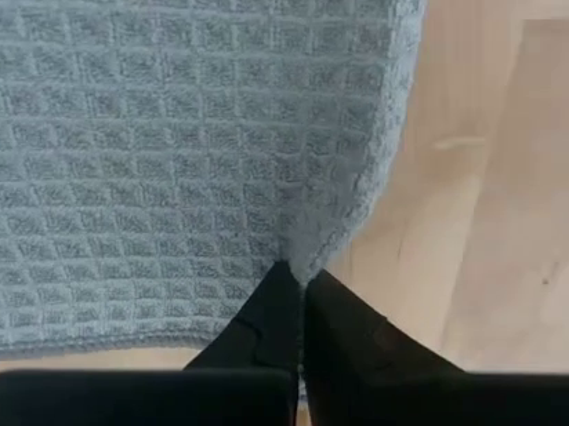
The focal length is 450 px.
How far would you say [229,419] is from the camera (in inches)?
1.39

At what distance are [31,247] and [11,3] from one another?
5.3 cm

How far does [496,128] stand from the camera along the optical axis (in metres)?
0.113

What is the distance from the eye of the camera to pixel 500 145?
116 mm

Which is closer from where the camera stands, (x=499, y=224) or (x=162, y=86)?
(x=162, y=86)

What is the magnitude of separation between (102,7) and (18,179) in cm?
4.1

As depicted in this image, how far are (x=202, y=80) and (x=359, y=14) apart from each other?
0.033 m

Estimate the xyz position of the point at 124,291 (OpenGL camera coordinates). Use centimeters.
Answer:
(-4.1, -2.0, -11.2)

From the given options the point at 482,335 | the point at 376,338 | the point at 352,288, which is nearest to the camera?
the point at 376,338

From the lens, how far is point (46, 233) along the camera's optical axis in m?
0.100

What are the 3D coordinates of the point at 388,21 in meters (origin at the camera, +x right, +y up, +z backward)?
(0.021, 0.038, -0.088)

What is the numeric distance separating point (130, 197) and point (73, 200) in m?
0.012

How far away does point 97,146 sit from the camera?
0.300 ft

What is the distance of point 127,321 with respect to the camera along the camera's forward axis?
0.384 ft

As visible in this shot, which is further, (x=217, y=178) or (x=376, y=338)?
(x=217, y=178)

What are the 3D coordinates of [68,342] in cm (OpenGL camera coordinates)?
(-5.8, -3.5, -11.6)

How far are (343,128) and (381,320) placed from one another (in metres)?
0.043

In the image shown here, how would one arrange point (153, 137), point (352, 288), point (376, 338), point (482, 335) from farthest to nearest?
point (482, 335), point (352, 288), point (153, 137), point (376, 338)

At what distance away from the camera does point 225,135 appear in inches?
3.73

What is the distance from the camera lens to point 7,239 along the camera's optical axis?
0.099 m

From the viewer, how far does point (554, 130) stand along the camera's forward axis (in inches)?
4.64

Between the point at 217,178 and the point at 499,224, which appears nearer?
the point at 217,178
